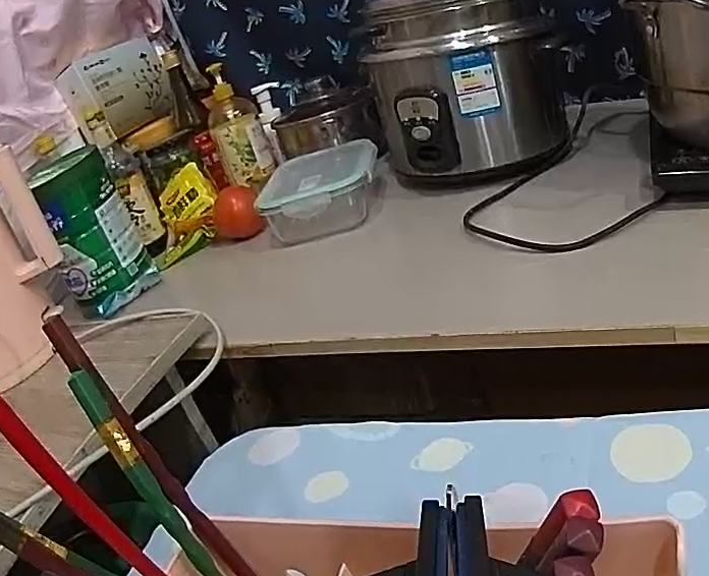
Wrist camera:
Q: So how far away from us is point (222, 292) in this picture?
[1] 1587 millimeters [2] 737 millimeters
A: [2] 737 millimeters
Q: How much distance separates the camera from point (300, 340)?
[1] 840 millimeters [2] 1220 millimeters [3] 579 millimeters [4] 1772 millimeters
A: [3] 579 millimeters
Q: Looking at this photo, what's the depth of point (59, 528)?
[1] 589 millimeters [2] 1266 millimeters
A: [1] 589 millimeters
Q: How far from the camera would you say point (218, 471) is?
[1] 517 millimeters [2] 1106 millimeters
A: [1] 517 millimeters
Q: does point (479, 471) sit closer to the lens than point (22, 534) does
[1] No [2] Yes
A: [1] No
